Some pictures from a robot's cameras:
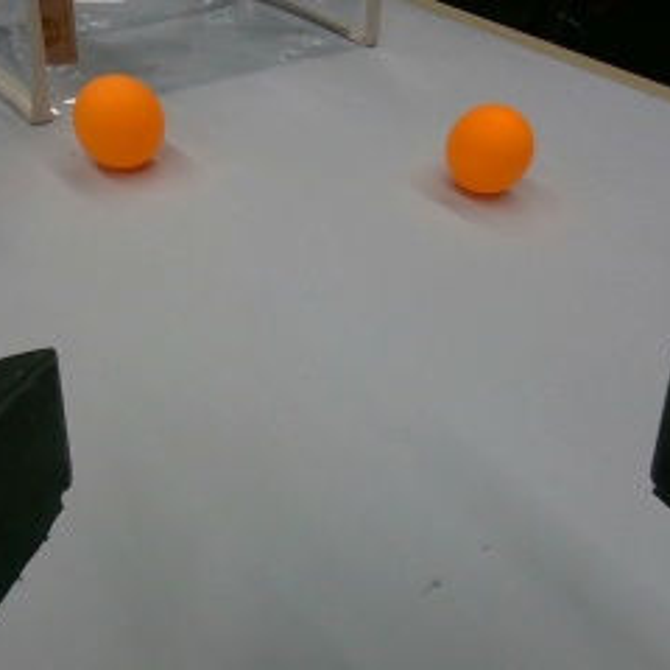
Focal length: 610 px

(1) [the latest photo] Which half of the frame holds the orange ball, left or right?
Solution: left
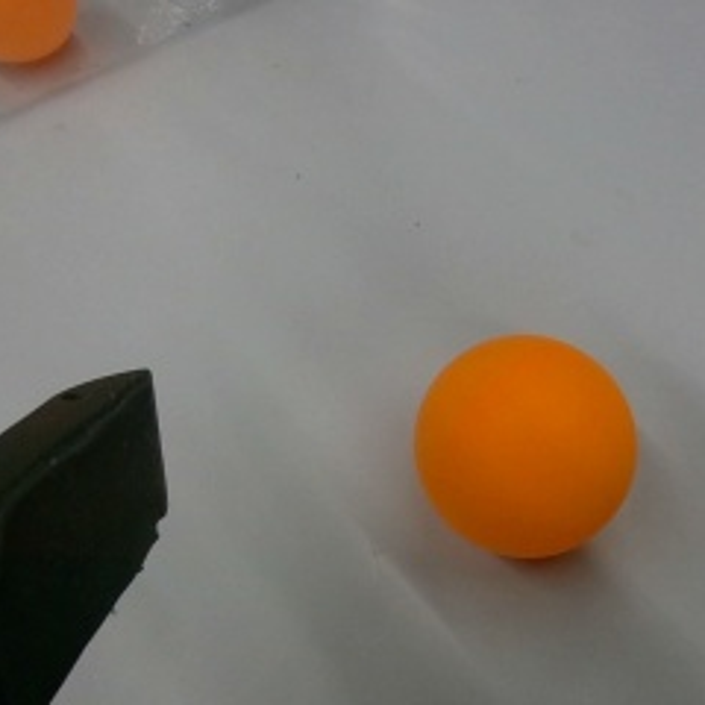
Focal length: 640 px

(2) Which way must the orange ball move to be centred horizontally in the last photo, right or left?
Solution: left
